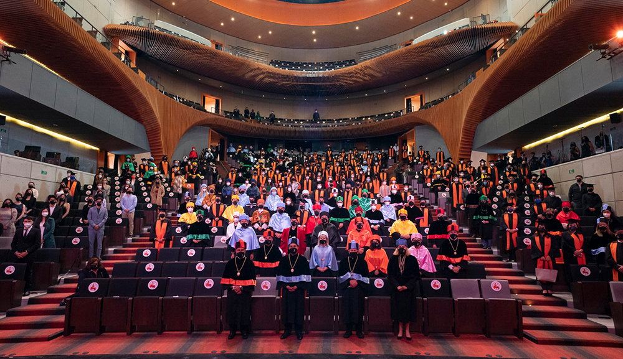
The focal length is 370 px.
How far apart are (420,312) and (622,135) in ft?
28.0

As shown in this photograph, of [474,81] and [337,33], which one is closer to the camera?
[474,81]

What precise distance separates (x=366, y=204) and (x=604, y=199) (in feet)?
21.6

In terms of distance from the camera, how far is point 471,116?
57.8ft

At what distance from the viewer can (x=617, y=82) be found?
30.4 feet

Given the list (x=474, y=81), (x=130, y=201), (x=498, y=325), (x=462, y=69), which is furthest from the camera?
(x=462, y=69)

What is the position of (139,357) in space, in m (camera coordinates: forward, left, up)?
(4.59, 2.16, -2.23)

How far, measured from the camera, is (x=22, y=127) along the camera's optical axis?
13180mm

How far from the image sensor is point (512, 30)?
17.9m

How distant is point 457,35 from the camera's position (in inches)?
754

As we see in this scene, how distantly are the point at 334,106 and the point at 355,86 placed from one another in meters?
3.19

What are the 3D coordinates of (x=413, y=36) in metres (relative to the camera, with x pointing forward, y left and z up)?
(24.58, -6.88, 9.62)

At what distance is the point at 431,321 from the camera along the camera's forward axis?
5.46 meters

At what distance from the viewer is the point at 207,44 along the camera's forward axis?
22.2 meters

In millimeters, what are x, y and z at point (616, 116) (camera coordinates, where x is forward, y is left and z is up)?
(11234, -9355, 1930)

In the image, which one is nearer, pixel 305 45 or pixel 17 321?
pixel 17 321

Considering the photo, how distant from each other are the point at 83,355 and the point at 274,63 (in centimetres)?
2437

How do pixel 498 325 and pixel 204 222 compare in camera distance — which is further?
pixel 204 222

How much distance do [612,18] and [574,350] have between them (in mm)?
10089

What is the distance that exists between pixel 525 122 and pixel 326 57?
17.8 m

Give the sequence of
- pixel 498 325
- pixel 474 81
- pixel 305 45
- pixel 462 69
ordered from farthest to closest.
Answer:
pixel 305 45
pixel 462 69
pixel 474 81
pixel 498 325

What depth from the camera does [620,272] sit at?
6086mm

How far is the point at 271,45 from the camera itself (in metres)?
27.8
